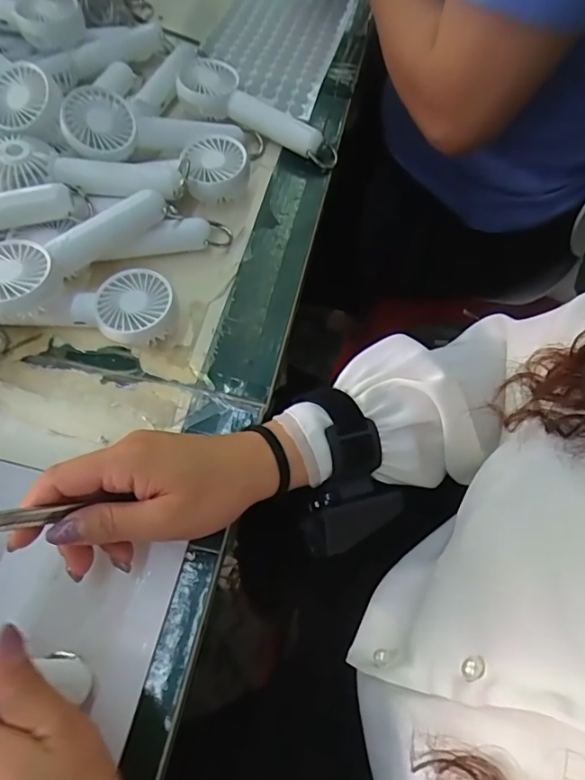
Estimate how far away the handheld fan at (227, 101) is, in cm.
46.0
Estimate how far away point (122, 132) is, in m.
0.406
